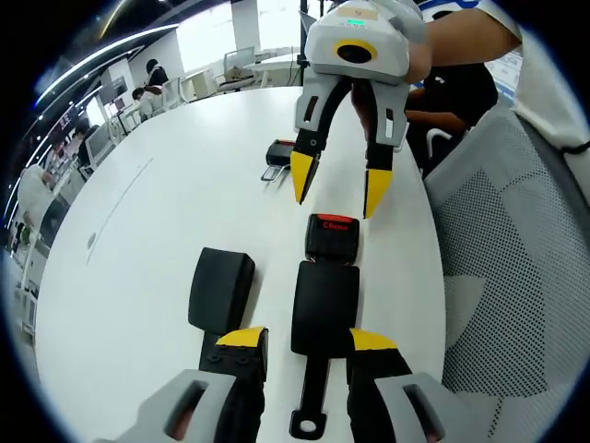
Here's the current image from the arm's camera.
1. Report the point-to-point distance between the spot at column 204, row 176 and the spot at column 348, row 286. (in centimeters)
Straight line: 26.9 centimetres.
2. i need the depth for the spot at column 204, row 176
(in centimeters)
Depth: 27.6 centimetres.
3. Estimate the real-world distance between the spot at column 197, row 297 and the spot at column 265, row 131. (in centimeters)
approx 32.3 centimetres
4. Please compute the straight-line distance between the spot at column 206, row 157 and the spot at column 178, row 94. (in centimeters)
Looks like 260.2 centimetres.
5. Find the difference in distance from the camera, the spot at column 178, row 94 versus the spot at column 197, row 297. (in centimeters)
Something like 150.8 centimetres.
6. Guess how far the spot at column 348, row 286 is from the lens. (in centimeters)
About 15.0 centimetres.
